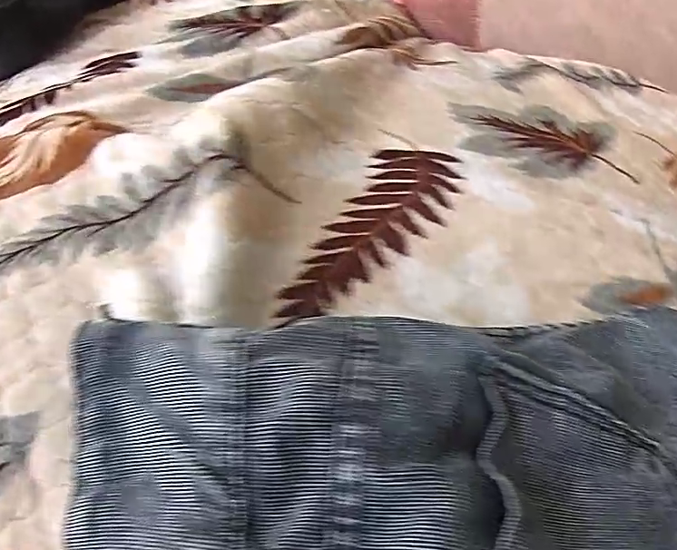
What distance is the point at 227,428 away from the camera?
16.9 cm

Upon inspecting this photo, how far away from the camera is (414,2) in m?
0.638

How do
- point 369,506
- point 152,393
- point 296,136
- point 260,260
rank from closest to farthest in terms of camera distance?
1. point 369,506
2. point 152,393
3. point 260,260
4. point 296,136

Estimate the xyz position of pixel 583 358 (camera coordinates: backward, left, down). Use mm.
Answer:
(-226, -108, 31)

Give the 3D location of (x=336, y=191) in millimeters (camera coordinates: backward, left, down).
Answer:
(-340, 1, -51)

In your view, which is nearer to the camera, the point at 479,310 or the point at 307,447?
the point at 307,447

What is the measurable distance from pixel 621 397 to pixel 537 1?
54.5cm

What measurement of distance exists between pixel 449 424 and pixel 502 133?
1.038 feet

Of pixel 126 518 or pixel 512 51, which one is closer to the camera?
pixel 126 518

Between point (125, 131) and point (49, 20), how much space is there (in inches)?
12.24

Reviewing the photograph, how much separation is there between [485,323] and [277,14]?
44.6 centimetres

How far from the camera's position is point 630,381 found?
0.227 m

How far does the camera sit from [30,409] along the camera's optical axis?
0.213 meters

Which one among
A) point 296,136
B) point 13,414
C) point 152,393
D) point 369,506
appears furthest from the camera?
point 296,136

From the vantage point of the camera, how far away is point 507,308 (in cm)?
28.4

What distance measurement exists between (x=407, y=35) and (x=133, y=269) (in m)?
0.460

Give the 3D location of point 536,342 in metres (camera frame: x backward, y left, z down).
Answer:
(-0.236, -0.088, 0.026)

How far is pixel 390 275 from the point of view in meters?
0.294

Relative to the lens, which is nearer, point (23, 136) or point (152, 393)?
point (152, 393)

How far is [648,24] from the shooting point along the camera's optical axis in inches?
21.87

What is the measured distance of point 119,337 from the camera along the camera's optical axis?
195 mm

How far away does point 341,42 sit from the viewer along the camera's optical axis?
51.6 centimetres

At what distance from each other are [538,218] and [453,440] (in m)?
0.216
